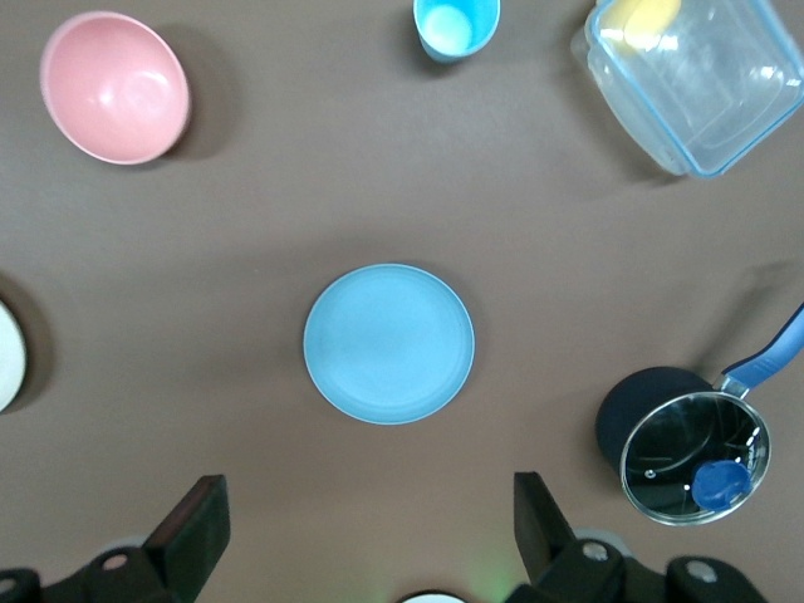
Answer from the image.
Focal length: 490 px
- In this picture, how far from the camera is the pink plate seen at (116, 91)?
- 50.7 centimeters
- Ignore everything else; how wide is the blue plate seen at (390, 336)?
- 20.4 centimeters
